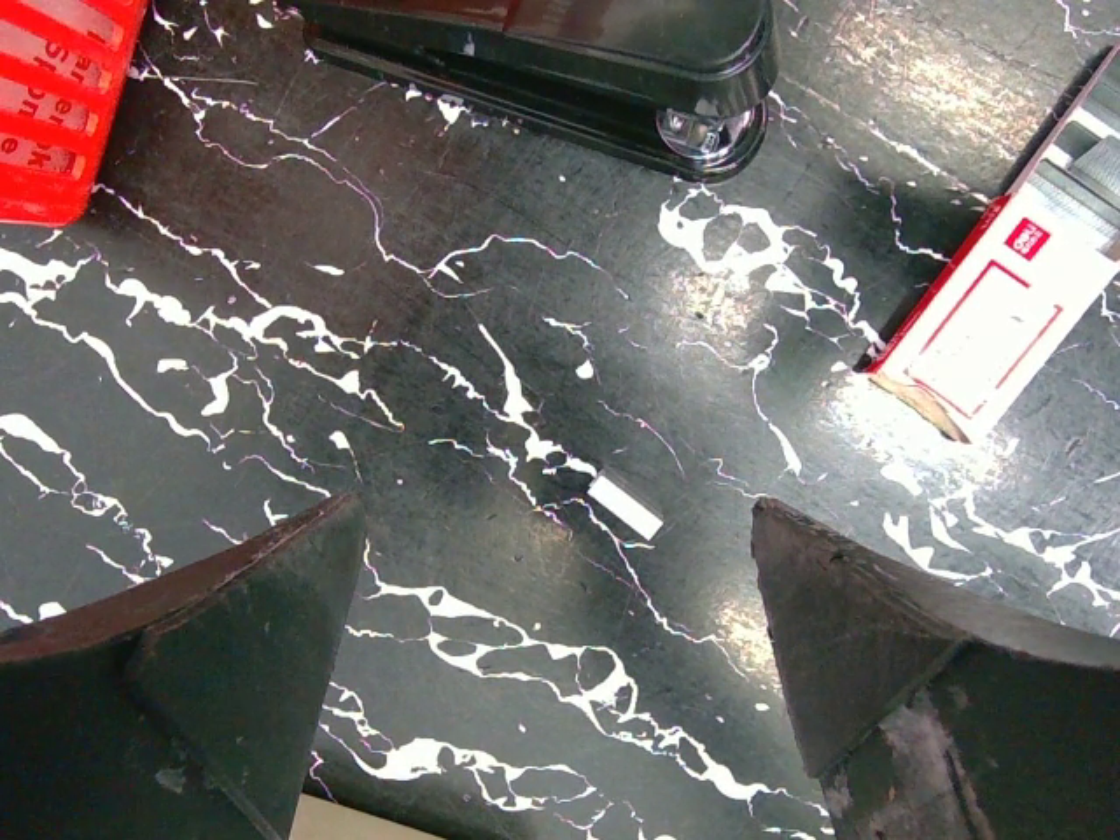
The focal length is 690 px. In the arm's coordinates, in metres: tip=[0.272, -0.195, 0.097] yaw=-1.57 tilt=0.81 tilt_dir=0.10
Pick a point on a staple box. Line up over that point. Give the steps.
Staple box: pixel (1001, 315)
Where the gripper would land: (580, 466)
Offset right in the image ≈ 0.130 m
Offset up in the image ≈ 0.051 m
Image right, in the arm's axes = (cos(yaw), sin(yaw)) = (cos(-1.57), sin(-1.57)) = (0.001, -1.000)
Image up, in the arm's axes = (-sin(yaw), cos(yaw)) = (1.000, 0.001)
Move = offset right × image right + offset up × image up = 0.130 × (0.001, -1.000) + 0.051 × (1.000, 0.001) = (0.051, -0.130) m
Goal = tip + move = (0.272, -0.195) + (0.051, -0.130) = (0.323, -0.325) m
Length of the move = √(0.051² + (-0.130)²) = 0.140 m
Lined up before moving (within 0.02 m)? 0.140 ≥ 0.02, so no
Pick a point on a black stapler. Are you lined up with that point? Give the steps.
Black stapler: pixel (543, 53)
Where the gripper would land: (580, 466)
Offset right in the image ≈ -0.007 m
Offset up in the image ≈ 0.111 m
Image right, in the arm's axes = (cos(yaw), sin(yaw)) = (cos(-1.57), sin(-1.57)) = (0.001, -1.000)
Image up, in the arm's axes = (-sin(yaw), cos(yaw)) = (1.000, 0.001)
Move = offset right × image right + offset up × image up = -0.007 × (0.001, -1.000) + 0.111 × (1.000, 0.001) = (0.111, 0.007) m
Goal = tip + move = (0.272, -0.195) + (0.111, 0.007) = (0.383, -0.188) m
Length of the move = √(0.111² + 0.007²) = 0.111 m
Lined up (within 0.02 m)? 0.111 ≥ 0.02, so no
